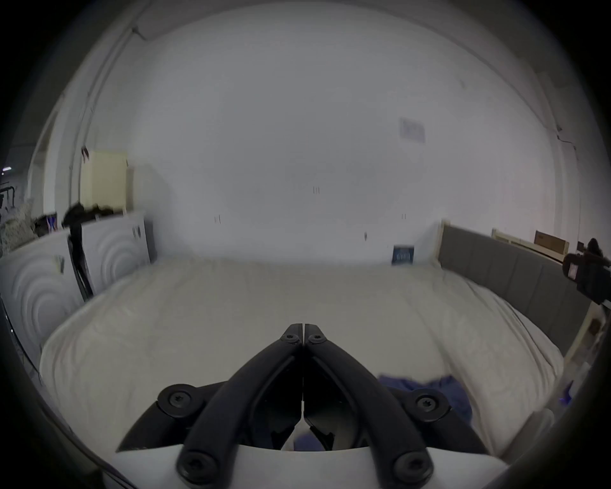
How far does the camera sit from the spot at x=288, y=312?
[A] 60.8cm
[B] 91.0cm
[C] 136.3cm
[D] 40.6cm
Answer:
[A] 60.8cm
How far off is the spot at x=355, y=92 from the spot at x=350, y=341?
[A] 88.1cm
[B] 140.2cm
[C] 223.3cm
Answer:
[B] 140.2cm
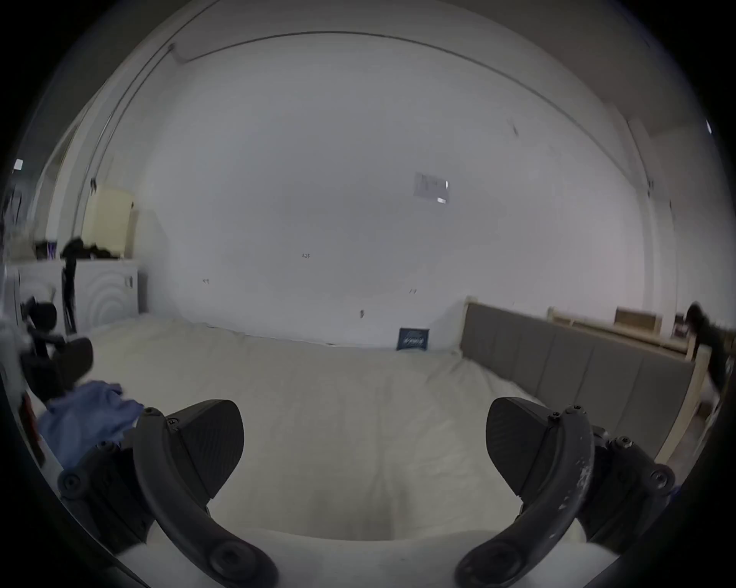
How far does the camera sit from the spot at x=200, y=306?
[A] 111.1cm
[B] 57.9cm
Answer:
[A] 111.1cm
How far off is the spot at x=288, y=449 from the spot at x=200, y=306?
[A] 118.8cm
[B] 58.2cm
Answer:
[A] 118.8cm
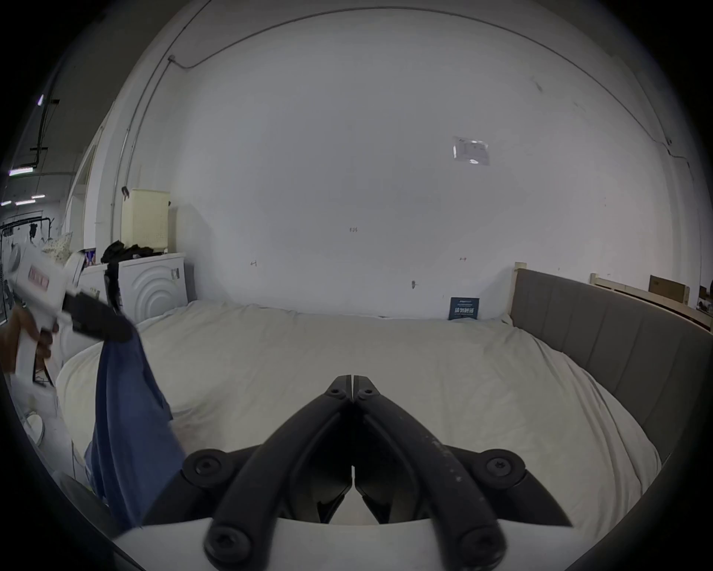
How far does the camera sit from the spot at x=445, y=134?
[A] 154.0cm
[B] 93.7cm
Answer:
[B] 93.7cm
How far off is the spot at x=281, y=292 from the spot at x=246, y=195?
[A] 17.7cm
[B] 34.7cm
[C] 68.0cm
[D] 9.0cm
Answer:
[C] 68.0cm
